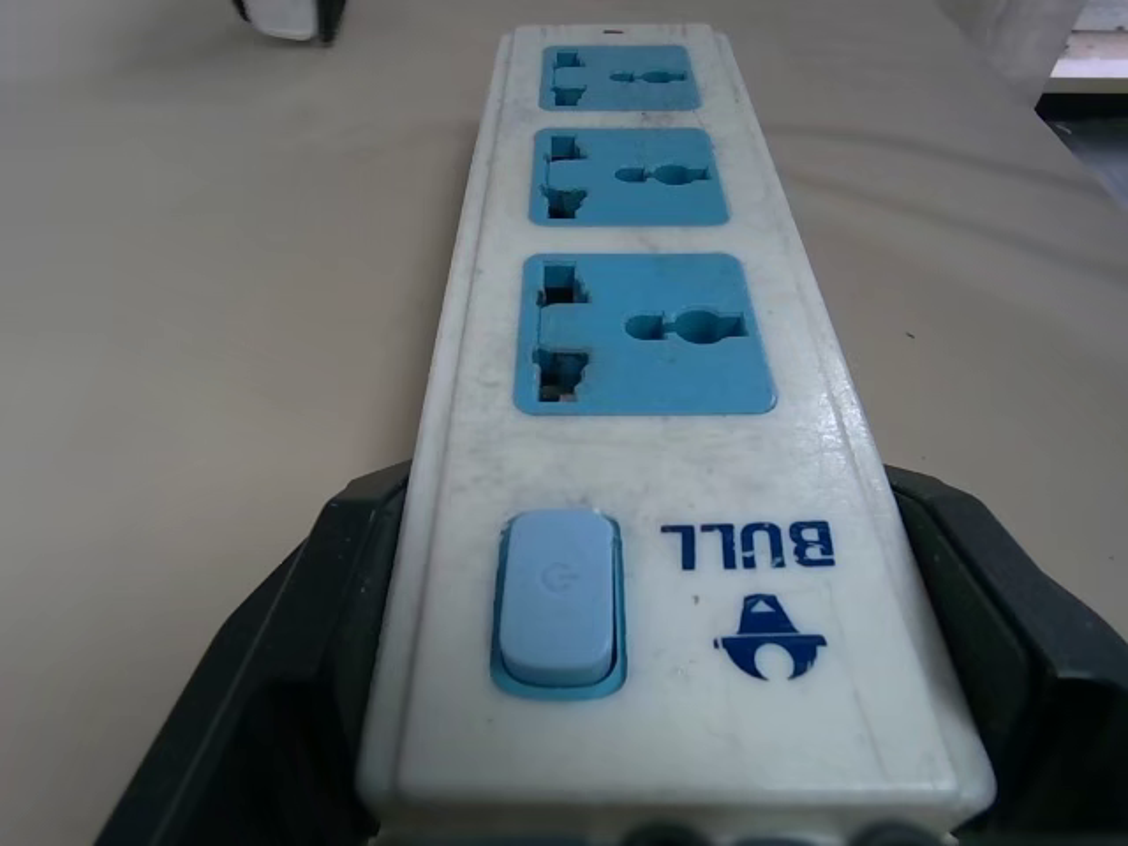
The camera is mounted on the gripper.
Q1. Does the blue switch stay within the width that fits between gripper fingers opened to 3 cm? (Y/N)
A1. Y

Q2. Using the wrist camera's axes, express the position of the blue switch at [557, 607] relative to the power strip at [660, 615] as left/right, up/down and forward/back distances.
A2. 1.0 cm to the left, then 0.1 cm up, then 0.2 cm back

